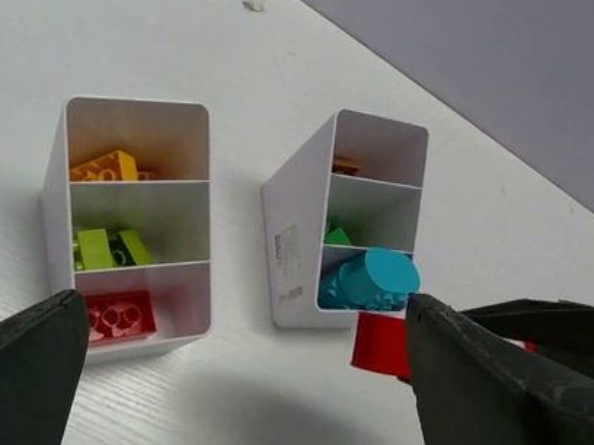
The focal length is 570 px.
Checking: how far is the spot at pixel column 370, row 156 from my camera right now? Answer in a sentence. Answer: Judging by eye, the spot at pixel column 370, row 156 is 51.4 cm from the camera.
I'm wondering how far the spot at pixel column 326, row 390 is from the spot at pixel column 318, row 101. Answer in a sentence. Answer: The actual distance between the spot at pixel column 318, row 101 and the spot at pixel column 326, row 390 is close to 30.7 cm.
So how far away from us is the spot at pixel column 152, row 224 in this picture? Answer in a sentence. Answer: Measured from the camera, the spot at pixel column 152, row 224 is 43.6 cm away.
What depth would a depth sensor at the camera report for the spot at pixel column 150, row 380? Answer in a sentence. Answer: The spot at pixel column 150, row 380 has a depth from the camera of 43.0 cm.
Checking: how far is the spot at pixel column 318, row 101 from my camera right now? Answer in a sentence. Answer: The depth of the spot at pixel column 318, row 101 is 62.8 cm.
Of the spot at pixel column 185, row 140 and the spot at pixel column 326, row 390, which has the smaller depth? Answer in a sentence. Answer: Between the spot at pixel column 185, row 140 and the spot at pixel column 326, row 390, the one more in the foreground is the spot at pixel column 185, row 140.
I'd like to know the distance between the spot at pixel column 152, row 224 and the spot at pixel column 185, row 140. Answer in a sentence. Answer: The spot at pixel column 185, row 140 lies at a distance from the spot at pixel column 152, row 224 of about 7.4 cm.
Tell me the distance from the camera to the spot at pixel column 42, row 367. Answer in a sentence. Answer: The scene depth at the spot at pixel column 42, row 367 is 11.6 cm.
